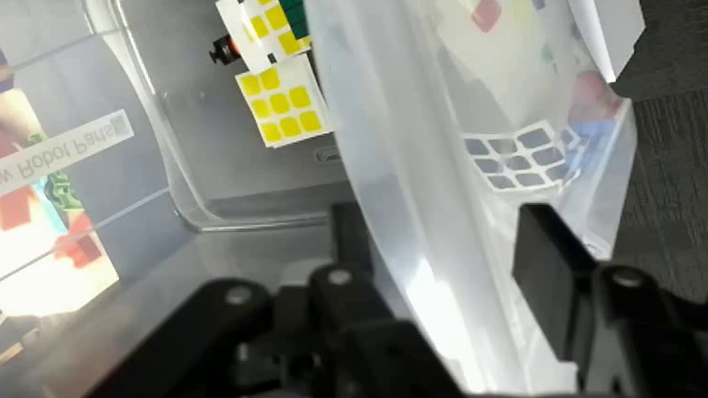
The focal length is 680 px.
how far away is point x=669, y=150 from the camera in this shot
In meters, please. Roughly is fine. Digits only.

1.34

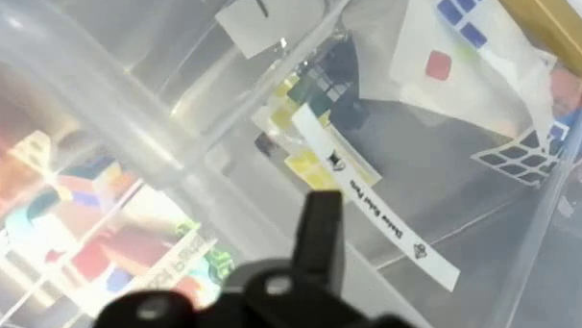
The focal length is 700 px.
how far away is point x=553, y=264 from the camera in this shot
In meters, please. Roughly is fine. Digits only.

0.30

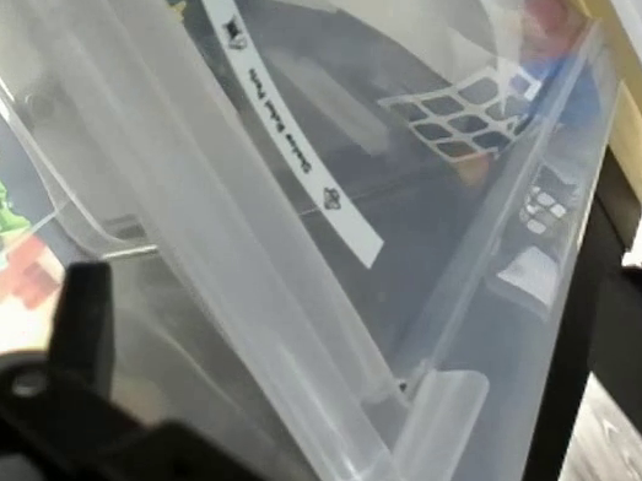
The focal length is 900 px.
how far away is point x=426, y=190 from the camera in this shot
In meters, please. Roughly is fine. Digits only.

0.28

